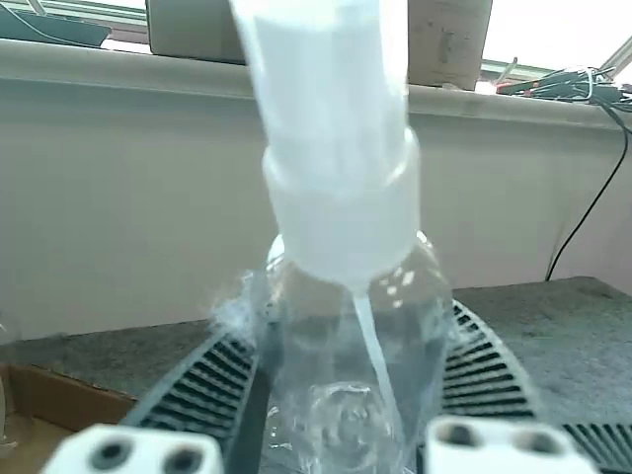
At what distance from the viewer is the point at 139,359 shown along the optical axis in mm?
392

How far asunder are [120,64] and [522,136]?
492 mm

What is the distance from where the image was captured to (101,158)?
405 millimetres

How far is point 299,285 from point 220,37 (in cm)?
35.3

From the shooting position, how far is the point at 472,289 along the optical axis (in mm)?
581

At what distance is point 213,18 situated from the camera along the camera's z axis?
15.18 inches

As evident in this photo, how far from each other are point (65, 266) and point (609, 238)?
77.6cm

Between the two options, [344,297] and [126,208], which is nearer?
[344,297]

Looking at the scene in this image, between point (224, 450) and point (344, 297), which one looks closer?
point (224, 450)

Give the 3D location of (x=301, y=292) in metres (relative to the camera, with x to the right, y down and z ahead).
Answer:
(-0.003, 0.013, 0.103)

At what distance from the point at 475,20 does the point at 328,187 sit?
1.819 ft

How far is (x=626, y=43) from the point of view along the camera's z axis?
0.652 metres

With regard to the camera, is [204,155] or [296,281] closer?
[296,281]

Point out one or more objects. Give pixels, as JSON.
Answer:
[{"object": "clear round spray-topped bottle", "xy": [346, 395]}]

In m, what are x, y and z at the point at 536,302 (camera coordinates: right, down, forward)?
(0.273, 0.082, 0.552)

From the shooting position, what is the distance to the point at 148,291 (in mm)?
454

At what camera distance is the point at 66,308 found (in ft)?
1.401

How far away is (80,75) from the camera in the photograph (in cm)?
36.4
